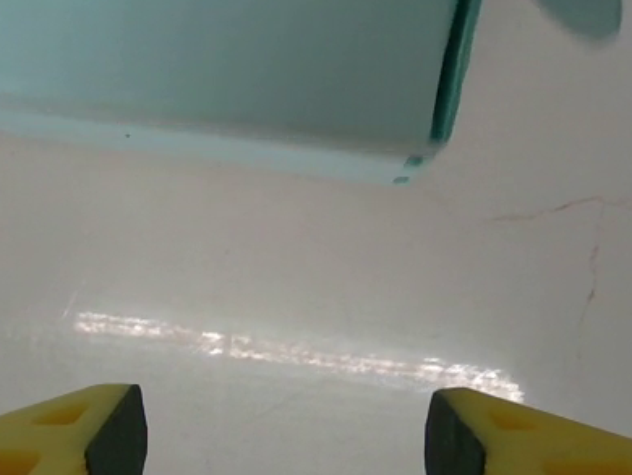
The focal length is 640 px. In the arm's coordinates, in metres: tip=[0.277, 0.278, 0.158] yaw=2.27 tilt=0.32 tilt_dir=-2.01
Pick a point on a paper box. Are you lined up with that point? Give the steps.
Paper box: pixel (135, 12)
Going straight down, the gripper lands at: (338, 212)
Offset right in the image ≈ -0.034 m
Offset up in the image ≈ 0.062 m
Image right, in the arm's axes = (cos(yaw), sin(yaw)) = (cos(2.27), sin(2.27)) = (-0.644, 0.765)
Image up, in the arm's axes = (-sin(yaw), cos(yaw)) = (-0.765, -0.644)
Move = offset right × image right + offset up × image up = -0.034 × (-0.644, 0.765) + 0.062 × (-0.765, -0.644) = (-0.026, -0.066) m
Target = tip + move = (0.277, 0.278) + (-0.026, -0.066) = (0.251, 0.212) m
Length of the move = √((-0.026)² + (-0.066)²) = 0.071 m
Lined up (within 0.02 m)? 0.071 ≥ 0.02, so no
